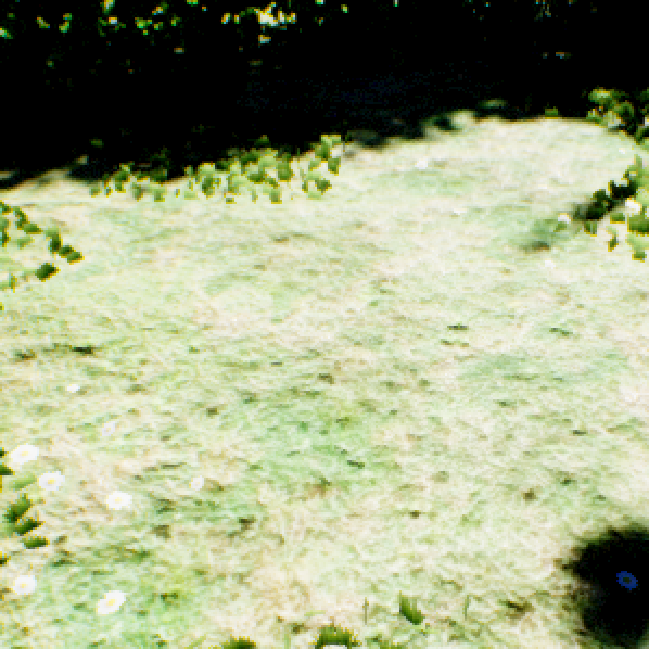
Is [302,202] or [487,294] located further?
[302,202]

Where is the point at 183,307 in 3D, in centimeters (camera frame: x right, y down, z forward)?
(-63, -5, 344)

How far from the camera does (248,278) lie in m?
3.60

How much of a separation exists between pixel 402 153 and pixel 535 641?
11.9 ft

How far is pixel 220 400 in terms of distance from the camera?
2833 millimetres

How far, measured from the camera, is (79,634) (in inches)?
81.4

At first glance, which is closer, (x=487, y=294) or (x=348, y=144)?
(x=487, y=294)

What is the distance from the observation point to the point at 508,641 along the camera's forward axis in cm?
183

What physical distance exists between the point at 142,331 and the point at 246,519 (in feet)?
4.08

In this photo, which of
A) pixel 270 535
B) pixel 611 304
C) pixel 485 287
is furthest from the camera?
pixel 485 287

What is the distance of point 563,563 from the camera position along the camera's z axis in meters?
2.00

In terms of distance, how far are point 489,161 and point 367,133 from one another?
96 centimetres

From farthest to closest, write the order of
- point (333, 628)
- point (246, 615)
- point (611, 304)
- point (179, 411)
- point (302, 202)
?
1. point (302, 202)
2. point (611, 304)
3. point (179, 411)
4. point (246, 615)
5. point (333, 628)

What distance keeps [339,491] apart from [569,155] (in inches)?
126

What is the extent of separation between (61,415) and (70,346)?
478 mm

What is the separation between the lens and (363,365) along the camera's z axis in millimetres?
2916

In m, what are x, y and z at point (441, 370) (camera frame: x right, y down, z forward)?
(0.49, 0.19, 2.84)

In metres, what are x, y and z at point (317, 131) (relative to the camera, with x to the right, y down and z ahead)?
(0.00, -1.25, 5.03)

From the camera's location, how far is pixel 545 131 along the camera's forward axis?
4982 millimetres

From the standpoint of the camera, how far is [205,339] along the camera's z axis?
3192 mm

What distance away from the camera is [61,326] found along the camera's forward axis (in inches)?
133

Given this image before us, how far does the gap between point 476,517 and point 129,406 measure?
1.44 metres

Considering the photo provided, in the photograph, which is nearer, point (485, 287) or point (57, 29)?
point (485, 287)
